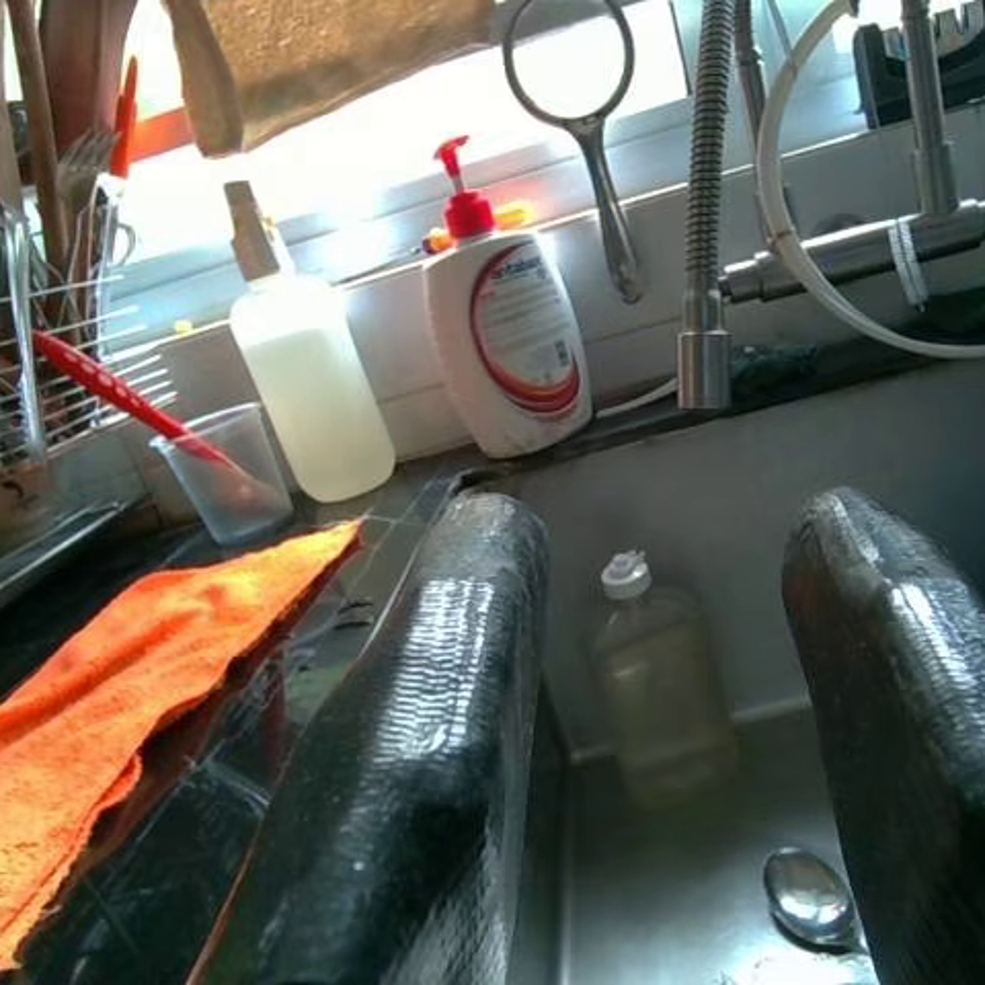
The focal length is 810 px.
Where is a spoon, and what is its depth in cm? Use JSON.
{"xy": [809, 893], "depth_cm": 43.1}
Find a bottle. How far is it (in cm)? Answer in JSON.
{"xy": [655, 667], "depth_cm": 49.7}
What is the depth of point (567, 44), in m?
0.51
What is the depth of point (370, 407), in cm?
55.3
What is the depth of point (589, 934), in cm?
45.0
